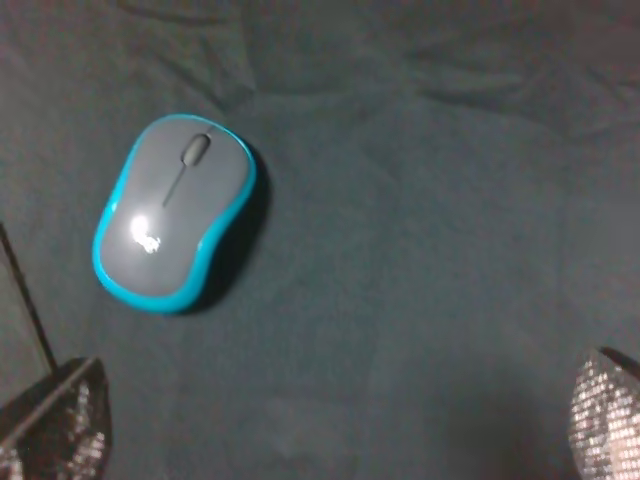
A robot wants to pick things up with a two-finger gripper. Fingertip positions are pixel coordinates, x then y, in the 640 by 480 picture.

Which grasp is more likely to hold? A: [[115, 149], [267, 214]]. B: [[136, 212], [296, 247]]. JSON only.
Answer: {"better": "A", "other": "finger_hits_object"}

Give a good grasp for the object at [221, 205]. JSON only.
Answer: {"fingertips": [[102, 186], [255, 242]]}

